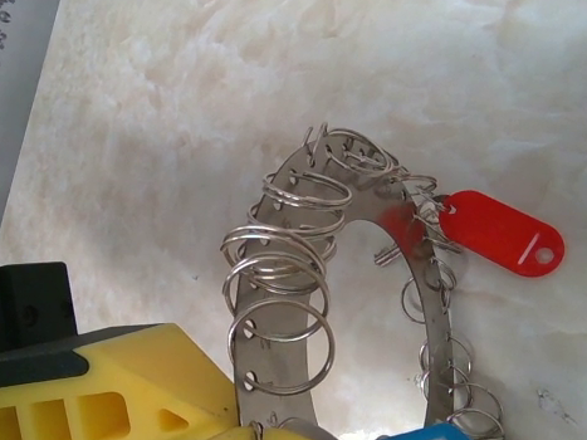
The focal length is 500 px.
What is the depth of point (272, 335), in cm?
11.9
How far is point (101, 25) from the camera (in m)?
0.517
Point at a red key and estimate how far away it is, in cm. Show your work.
Location: (524, 244)
Endpoints: (445, 206), (558, 262)
Span in the image = sqrt((558 - 445)**2 + (262 - 206)**2) = 126 px
True span ~ 4.9 cm
Depth = focal length * true span / span in the image = 500 * 4.9 / 126 = 19.4 cm
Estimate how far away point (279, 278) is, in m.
0.123
